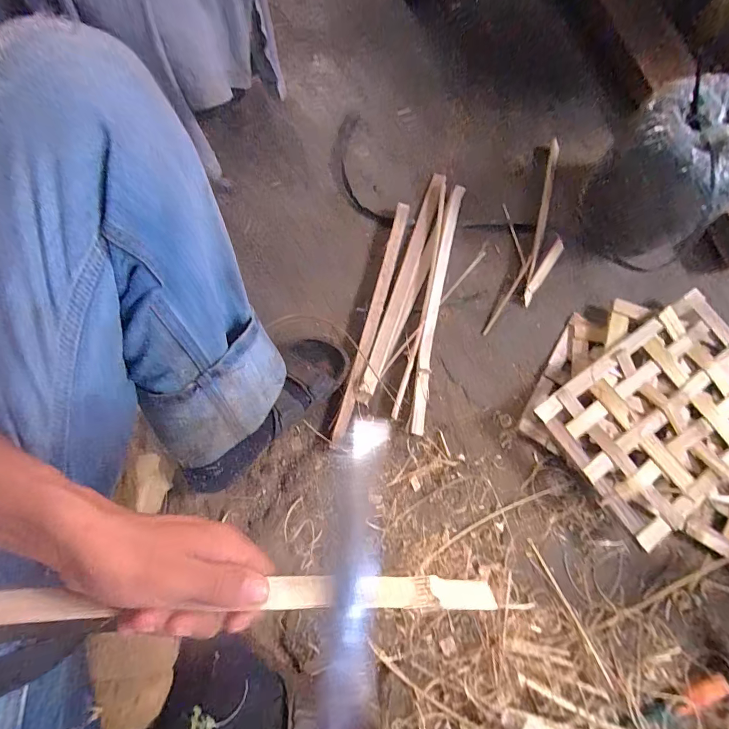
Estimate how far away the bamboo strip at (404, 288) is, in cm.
64.3
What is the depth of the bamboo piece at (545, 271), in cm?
64.6
